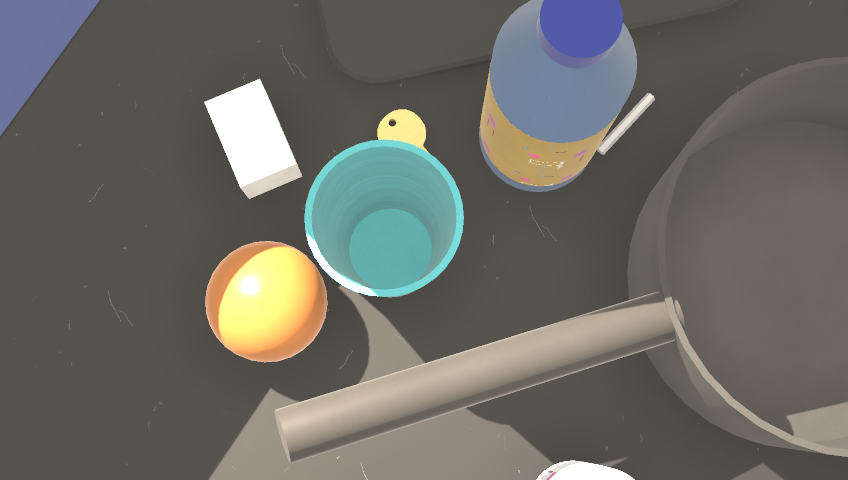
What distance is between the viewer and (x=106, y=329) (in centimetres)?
61.2

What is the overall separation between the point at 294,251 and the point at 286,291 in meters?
0.025

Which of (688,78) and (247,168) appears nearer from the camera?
(247,168)

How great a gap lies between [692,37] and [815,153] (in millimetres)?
85

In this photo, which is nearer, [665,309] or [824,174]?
[665,309]

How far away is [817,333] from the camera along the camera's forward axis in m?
0.607

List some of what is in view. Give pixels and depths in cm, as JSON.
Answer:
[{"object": "ball", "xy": [266, 301], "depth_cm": 55.7}, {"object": "bottle", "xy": [554, 90], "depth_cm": 47.7}]

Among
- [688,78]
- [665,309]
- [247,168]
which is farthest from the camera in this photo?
[688,78]

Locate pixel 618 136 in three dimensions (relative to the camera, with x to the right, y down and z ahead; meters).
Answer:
(0.097, -0.052, 0.622)

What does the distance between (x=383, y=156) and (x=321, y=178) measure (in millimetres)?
31

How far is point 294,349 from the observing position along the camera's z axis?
22.59 inches

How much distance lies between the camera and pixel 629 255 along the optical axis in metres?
0.615

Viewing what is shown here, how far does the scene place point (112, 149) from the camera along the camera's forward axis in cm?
62.6

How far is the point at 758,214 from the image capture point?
0.616 m

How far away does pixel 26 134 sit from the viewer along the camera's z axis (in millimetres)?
627

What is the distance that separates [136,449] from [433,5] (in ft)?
0.864

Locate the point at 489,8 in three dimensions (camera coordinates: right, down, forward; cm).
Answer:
(3.3, -11.6, 62.6)

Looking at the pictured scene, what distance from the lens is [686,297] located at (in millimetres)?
610
